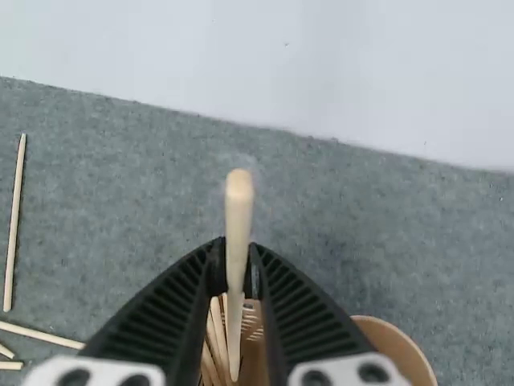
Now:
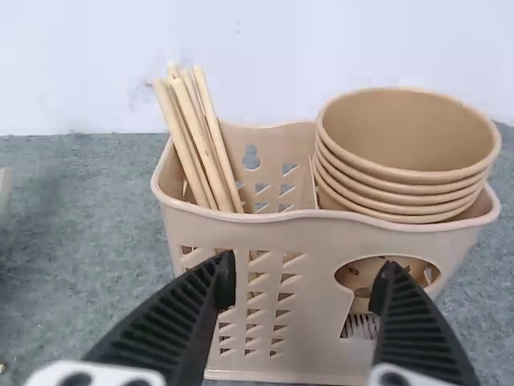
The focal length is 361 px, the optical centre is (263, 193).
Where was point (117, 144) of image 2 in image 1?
[137, 120]
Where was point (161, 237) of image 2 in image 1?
[162, 257]
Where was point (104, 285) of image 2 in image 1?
[107, 300]
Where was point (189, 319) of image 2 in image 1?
on the gripper
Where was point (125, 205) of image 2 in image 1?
[135, 211]
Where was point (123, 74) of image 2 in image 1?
[152, 55]
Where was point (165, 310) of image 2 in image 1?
on the gripper
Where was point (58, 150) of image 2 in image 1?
[76, 116]
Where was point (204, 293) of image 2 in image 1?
on the gripper
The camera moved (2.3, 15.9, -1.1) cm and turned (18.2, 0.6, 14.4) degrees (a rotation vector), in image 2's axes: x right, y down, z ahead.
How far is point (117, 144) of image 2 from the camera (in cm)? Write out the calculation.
Same point in image 1: (137, 120)
Lens distortion: small
With the camera's turn undone = (137, 120) rotated by (-18.2, -0.6, -14.4) degrees = (133, 269)
Parallax in y = 269 - 144 = 125 px
Pixels from centre = 269 - 193 = 76 px
Depth = (focal length * move down - pixels from centre * move ahead) / parallax = (361 * 15.9 - 76 * (-1.1)) / 125 = (5739.9 - (-83.6)) / 125 = 5823.5 / 125 = 46.6 cm
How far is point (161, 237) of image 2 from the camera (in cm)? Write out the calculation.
Same point in image 1: (162, 257)
Lens distortion: small
With the camera's turn undone = (162, 257) rotated by (-18.2, -0.6, -14.4) degrees = (182, 415)
Parallax in y = 415 - 237 = 178 px
Pixels from centre = 415 - 193 = 222 px
Depth = (focal length * move down - pixels from centre * move ahead) / parallax = (361 * 15.9 - 222 * (-1.1)) / 178 = (5739.9 - (-244.2)) / 178 = 5984.1 / 178 = 33.6 cm
